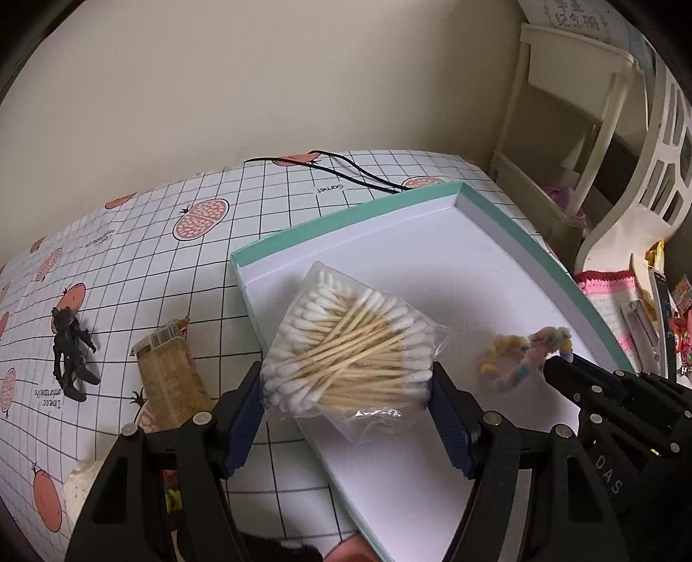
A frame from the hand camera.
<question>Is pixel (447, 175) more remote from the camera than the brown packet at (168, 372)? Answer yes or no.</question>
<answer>yes</answer>
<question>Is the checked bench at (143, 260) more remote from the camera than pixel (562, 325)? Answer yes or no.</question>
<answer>yes</answer>
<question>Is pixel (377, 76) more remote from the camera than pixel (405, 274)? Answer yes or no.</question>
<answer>yes</answer>
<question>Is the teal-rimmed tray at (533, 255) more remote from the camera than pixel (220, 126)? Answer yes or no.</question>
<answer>no</answer>
